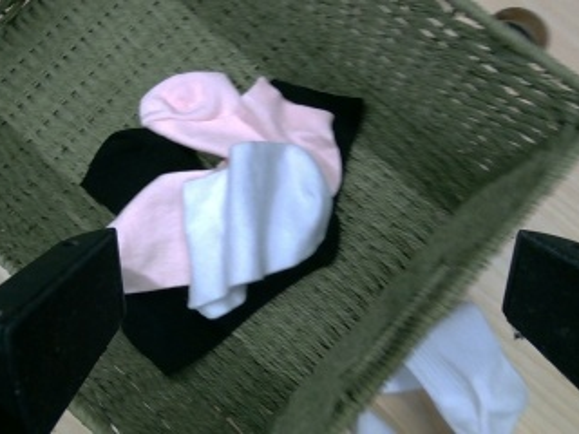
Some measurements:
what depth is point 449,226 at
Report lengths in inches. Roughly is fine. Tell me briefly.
From the lens, point 449,226 is about 10 inches away.

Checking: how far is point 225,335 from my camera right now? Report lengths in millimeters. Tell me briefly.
The estimated depth of point 225,335 from the camera is 271 millimeters.

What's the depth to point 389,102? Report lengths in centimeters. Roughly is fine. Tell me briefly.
The camera is separated from point 389,102 by 29 centimeters.

